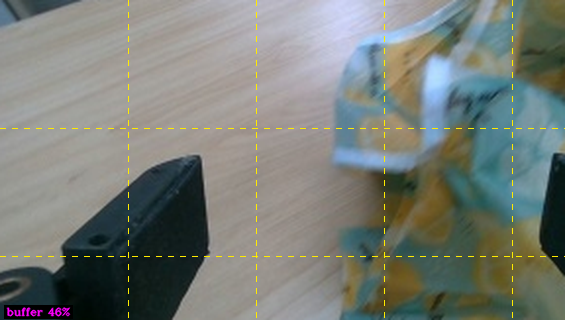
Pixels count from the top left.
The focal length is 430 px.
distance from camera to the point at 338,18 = 355 mm
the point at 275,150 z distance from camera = 274 mm
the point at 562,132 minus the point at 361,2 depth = -223 mm
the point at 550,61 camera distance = 222 mm
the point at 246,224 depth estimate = 243 mm
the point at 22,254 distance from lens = 250 mm
